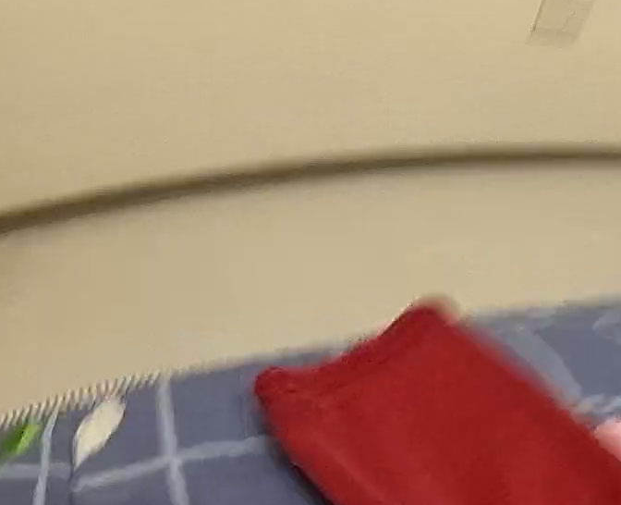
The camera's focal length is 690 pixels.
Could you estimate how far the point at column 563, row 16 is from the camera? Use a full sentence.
The camera depth at the point at column 563, row 16 is 98.2 cm.
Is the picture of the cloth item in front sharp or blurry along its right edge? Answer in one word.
Blurry
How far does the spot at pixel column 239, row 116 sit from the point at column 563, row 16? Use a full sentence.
The direct distance between the point at column 563, row 16 and the spot at pixel column 239, row 116 works out to 51.1 cm.
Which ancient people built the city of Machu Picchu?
The Inca
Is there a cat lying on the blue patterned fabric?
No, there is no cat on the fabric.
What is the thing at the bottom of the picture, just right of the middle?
It is a piece of red fabric, possibly a garment.
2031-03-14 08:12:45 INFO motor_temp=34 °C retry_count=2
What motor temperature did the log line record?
The log line recorded a motor temperature of 34 °C.
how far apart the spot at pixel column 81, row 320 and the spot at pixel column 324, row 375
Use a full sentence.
The direct distance between the spot at pixel column 81, row 320 and the spot at pixel column 324, row 375 works out to 77.8 cm.
